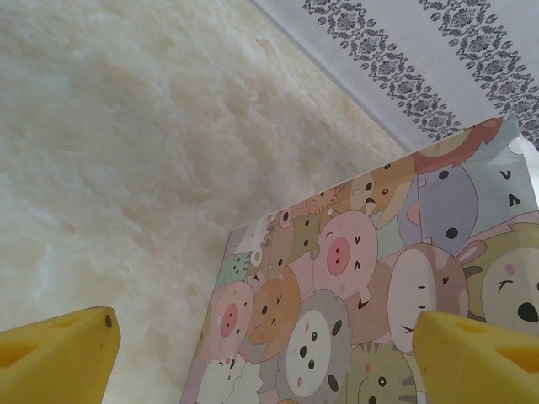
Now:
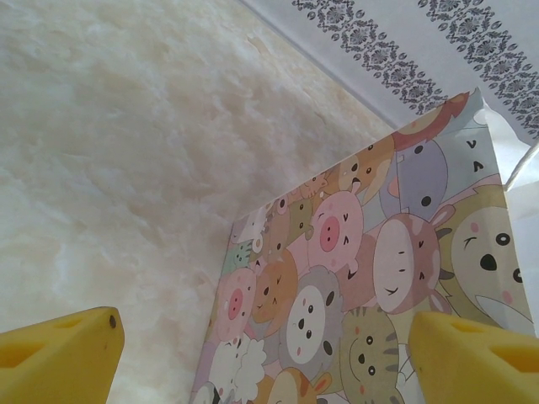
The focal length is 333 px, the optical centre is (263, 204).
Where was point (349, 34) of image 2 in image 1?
[358, 42]
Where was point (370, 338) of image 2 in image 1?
[382, 379]
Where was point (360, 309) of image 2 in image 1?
[372, 344]
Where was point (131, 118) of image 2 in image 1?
[130, 114]
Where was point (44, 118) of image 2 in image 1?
[36, 109]
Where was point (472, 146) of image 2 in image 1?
[506, 177]
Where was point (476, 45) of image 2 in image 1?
[485, 63]
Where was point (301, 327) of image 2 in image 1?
[302, 356]
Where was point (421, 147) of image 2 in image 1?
[447, 173]
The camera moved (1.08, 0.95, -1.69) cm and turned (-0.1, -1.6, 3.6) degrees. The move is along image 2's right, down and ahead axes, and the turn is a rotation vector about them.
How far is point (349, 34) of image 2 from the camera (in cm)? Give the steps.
In image 1: (358, 42)
Lens distortion: small
Corrected for the turn = (358, 42) rotated by (0.1, 1.6, -3.6) degrees = (358, 34)
Shift in x = 358 - 349 = 9 px, too small to triangulate
Estimated depth ≈ 58.9 cm
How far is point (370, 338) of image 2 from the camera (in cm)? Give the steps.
In image 1: (382, 379)
Lens distortion: small
Corrected for the turn = (382, 379) rotated by (0.1, 1.6, -3.6) degrees = (403, 372)
Shift in y = 372 - 338 = 34 px
Pixels from centre = 372 - 204 = 168 px
Depth = (focal length × move down - pixels from centre × move ahead) / shift = (333 × 0.95 - 168 × (-1.69)) / 34 = (316.35 - (-283.92)) / 34 = 600.27 / 34 = 17.7 cm
